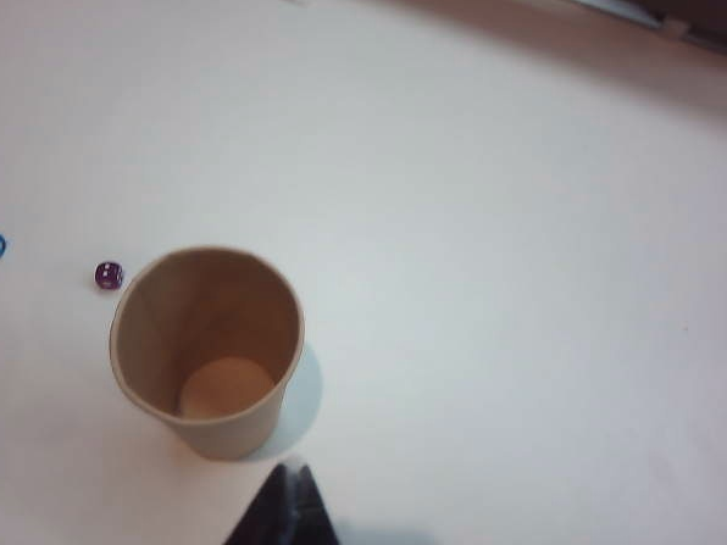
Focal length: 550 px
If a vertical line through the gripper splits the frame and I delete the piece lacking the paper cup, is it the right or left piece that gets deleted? right
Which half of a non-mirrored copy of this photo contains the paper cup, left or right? left
